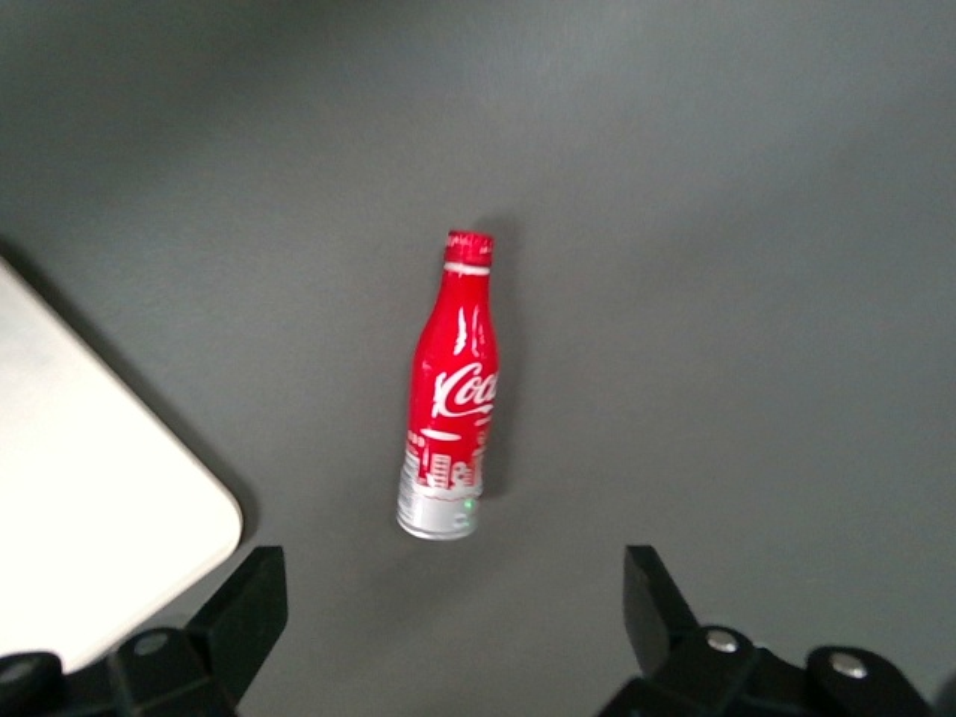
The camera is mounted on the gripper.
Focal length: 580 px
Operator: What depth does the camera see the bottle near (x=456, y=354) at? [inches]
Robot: 13.0 in
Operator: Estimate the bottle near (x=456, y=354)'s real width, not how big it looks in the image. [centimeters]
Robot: 5.0 cm
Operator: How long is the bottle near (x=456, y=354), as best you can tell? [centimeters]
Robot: 18.9 cm
